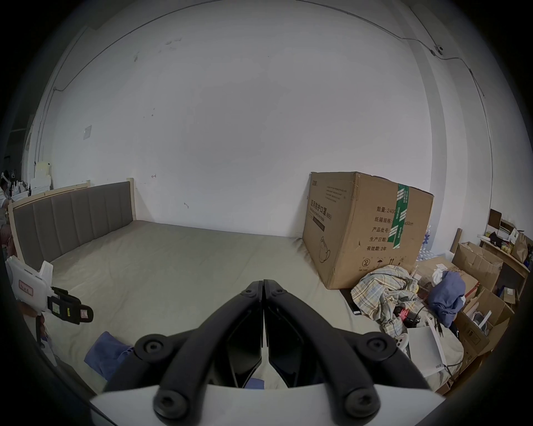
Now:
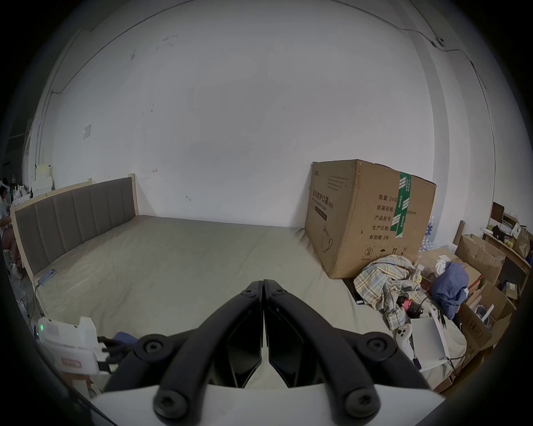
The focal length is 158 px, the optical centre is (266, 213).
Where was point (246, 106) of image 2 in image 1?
[246, 115]
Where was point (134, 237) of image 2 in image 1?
[131, 243]
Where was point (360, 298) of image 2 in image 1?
[357, 308]
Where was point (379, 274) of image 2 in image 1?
[376, 284]
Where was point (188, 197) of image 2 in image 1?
[186, 204]
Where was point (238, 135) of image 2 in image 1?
[237, 144]
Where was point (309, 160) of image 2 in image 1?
[307, 170]
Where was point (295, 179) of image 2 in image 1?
[294, 188]
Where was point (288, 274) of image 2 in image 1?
[285, 284]
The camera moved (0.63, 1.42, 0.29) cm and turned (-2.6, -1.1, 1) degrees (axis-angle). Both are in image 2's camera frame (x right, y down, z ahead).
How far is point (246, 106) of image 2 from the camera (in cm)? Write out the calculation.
In image 1: (246, 115)
Lens distortion: too large to triangulate
Estimated depth ≈ 94.6 cm
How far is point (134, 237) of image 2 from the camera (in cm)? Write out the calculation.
In image 1: (131, 243)
Lens distortion: too large to triangulate
Estimated depth ≈ 75.7 cm
